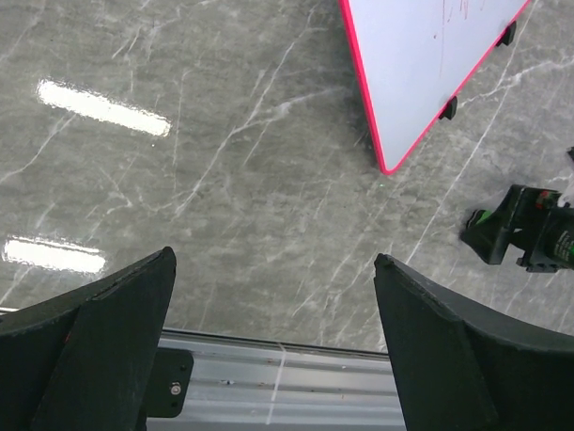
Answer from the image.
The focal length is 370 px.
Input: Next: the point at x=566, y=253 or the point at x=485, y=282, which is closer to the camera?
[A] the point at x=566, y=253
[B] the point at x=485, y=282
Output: [A] the point at x=566, y=253
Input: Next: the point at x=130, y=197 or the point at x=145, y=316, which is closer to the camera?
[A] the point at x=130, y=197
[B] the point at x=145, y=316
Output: [B] the point at x=145, y=316
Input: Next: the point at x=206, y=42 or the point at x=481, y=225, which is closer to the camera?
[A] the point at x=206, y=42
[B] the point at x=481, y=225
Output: [A] the point at x=206, y=42
